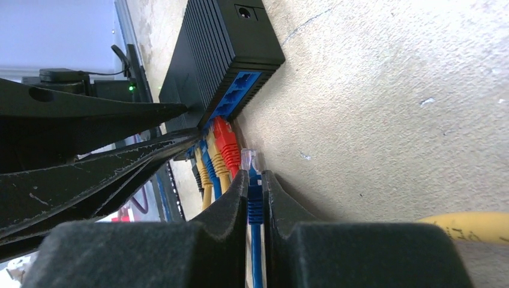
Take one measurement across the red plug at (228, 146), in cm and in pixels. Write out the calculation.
Real span ≈ 1.2 cm
Endpoints: (218, 149), (237, 144)
Span in pixels = √((237 - 218)² + (149 - 144)²) = 20 px
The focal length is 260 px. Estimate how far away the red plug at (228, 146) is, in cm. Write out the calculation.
Depth = focal length × real span / span in pixels = 260 × 1.2 / 20 = 15.6 cm
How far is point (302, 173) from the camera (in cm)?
13.0
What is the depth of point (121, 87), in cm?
40.8
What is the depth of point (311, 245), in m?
0.03
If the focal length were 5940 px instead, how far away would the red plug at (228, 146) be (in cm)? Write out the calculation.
Depth = focal length × real span / span in pixels = 5940 × 1.2 / 20 = 356.4 cm
